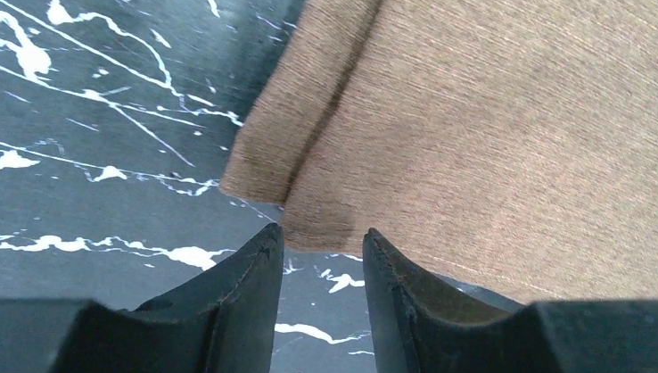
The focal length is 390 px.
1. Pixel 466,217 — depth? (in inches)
7 inches
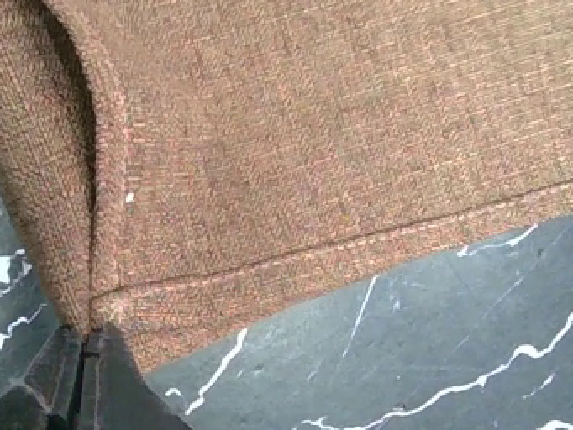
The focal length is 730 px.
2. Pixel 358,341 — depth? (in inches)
9 inches
